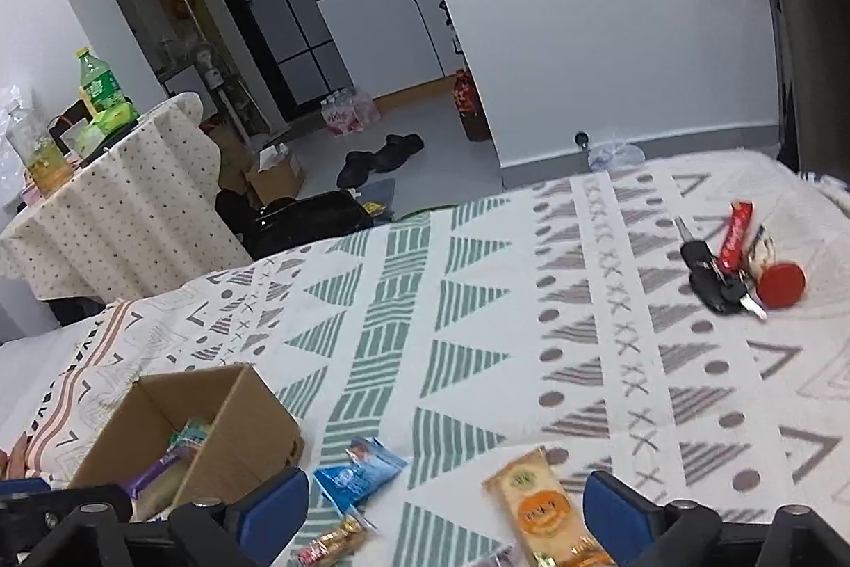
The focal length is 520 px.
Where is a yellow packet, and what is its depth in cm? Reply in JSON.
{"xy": [558, 547], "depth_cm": 27.2}
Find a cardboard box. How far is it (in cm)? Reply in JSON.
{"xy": [253, 440], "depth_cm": 37.0}
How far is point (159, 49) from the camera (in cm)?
246.2
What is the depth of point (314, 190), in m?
2.152
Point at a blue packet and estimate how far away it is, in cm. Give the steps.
Position in the image: (345, 483)
Opposite edges: (326, 496), (385, 449)
Apparent size = √((385 - 326)² + (496 - 449)²) = 75 px
Physical size ≈ 5.6 cm
Distance = focal length × physical size / apparent size = 520 × 5.6 / 75 = 38.8 cm
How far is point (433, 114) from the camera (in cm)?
235.0
